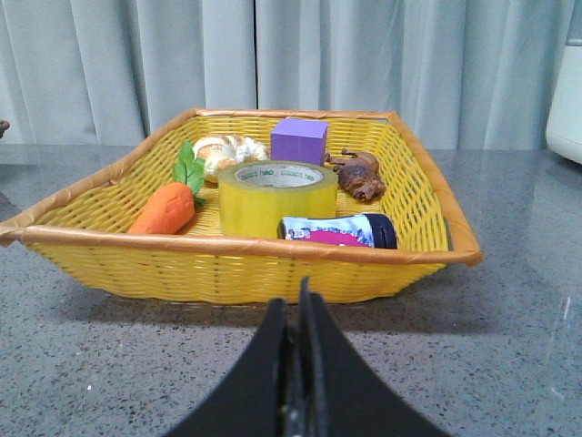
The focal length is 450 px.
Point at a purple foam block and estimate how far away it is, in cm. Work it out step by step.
Position in the image: (300, 139)
Edge pixels: (271, 138), (326, 143)
Size in the image = √((326 - 271)² + (143 - 138)²) = 55 px
Real size ≈ 6.2 cm
Depth = focal length · real size / size in the image = 450 · 6.2 / 55 = 50.7 cm
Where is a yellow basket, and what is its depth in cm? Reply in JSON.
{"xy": [227, 263], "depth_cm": 26.4}
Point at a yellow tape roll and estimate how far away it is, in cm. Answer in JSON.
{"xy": [276, 196], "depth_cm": 36.1}
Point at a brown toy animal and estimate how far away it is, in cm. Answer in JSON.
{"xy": [359, 173], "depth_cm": 47.9}
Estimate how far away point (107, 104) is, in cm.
76.0
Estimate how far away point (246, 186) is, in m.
0.373
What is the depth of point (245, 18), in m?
0.698
